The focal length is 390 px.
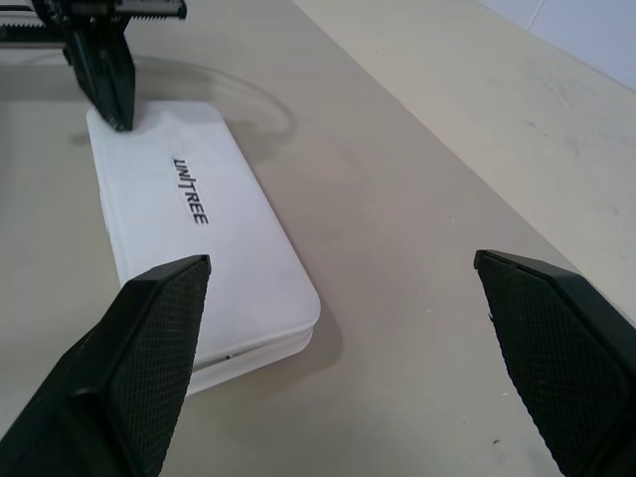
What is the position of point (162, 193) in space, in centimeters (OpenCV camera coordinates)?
(-8.8, -2.6, 23.3)

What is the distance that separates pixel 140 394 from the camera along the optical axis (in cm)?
6.3

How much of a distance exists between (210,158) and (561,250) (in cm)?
27.8

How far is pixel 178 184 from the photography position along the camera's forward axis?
241mm

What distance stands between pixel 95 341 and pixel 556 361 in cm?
7.9

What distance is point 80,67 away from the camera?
24.5 centimetres

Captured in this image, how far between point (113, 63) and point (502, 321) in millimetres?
273

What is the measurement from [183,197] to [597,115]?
52.9cm

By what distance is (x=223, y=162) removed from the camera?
0.26 metres

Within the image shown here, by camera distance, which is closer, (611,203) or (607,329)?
(607,329)

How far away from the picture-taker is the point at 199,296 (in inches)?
3.79

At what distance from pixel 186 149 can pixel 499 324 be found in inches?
8.95

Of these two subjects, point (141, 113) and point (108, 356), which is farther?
point (141, 113)

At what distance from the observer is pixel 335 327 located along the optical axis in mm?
216

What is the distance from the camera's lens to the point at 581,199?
365mm

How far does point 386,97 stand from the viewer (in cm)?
42.9

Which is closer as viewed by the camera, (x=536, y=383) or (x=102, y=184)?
(x=536, y=383)

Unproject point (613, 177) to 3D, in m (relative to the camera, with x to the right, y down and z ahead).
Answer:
(0.312, -0.061, 0.400)

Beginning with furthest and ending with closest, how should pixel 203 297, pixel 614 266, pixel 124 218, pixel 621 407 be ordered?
pixel 614 266 > pixel 124 218 > pixel 203 297 > pixel 621 407

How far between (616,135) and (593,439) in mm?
537

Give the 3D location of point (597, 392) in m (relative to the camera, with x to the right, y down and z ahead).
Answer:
(0.045, 0.024, 0.061)

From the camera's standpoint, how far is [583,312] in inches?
2.58

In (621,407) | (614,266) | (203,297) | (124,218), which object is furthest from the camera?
(614,266)
